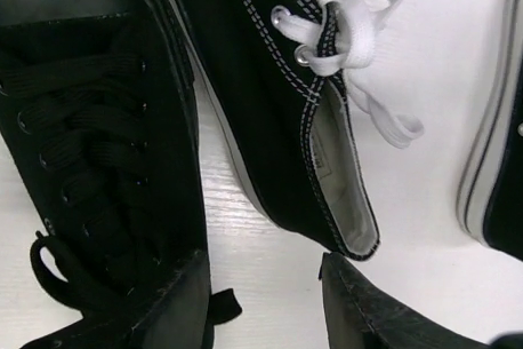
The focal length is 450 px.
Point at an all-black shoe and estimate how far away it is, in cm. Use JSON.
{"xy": [69, 31], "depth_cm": 17.1}
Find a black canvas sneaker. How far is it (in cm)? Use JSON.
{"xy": [282, 29], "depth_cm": 17.3}
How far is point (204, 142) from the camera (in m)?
0.25
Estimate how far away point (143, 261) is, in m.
0.18
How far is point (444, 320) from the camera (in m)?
0.36
